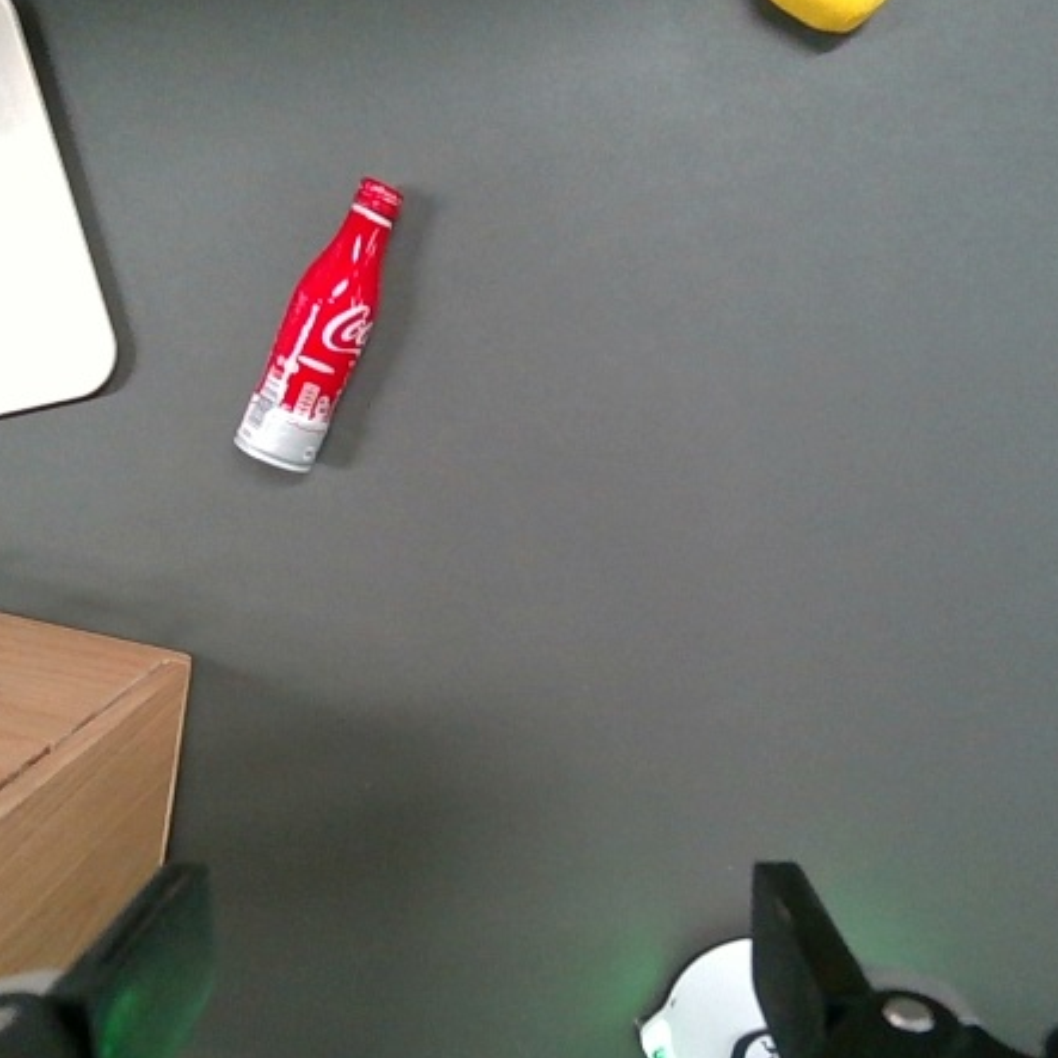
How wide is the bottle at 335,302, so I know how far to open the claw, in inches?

~1.9 inches

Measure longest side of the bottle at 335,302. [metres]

~0.185 metres

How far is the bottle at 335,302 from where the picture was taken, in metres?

~0.567 metres

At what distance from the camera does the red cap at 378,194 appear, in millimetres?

~563 millimetres

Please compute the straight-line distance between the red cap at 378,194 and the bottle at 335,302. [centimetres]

~7.1 centimetres

